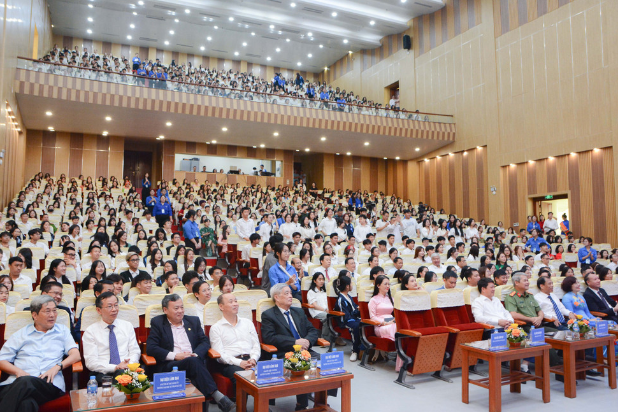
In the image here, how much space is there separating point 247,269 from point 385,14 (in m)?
12.1

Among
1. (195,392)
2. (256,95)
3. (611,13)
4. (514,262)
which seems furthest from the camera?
(256,95)

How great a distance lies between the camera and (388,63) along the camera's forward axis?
1792 cm

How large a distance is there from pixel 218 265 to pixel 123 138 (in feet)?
31.5

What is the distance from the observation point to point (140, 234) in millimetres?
7624

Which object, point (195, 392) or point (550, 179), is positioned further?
point (550, 179)

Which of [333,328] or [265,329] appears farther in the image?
[333,328]

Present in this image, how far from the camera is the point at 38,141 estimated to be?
14.9 m

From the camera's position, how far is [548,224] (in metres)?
11.9

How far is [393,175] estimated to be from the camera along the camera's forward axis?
62.8ft

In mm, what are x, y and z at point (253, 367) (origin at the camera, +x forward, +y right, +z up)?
(3184, -384, -1115)

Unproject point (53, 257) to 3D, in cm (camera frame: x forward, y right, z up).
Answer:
(587, -326, -66)

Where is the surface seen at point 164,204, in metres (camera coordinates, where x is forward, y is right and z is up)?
(10.05, -3.15, 0.04)

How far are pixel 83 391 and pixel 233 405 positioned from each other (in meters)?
1.01

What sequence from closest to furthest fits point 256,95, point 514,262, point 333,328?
point 333,328, point 514,262, point 256,95

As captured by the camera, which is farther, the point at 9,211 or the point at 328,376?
the point at 9,211

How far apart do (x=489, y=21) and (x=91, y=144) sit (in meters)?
13.3

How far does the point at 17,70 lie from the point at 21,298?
8724 mm

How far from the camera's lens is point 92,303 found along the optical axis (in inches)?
147

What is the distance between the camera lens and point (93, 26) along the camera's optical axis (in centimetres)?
1658

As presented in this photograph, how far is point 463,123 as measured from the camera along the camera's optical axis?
1497 cm

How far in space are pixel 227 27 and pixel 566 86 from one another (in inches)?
447

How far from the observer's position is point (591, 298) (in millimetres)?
5285
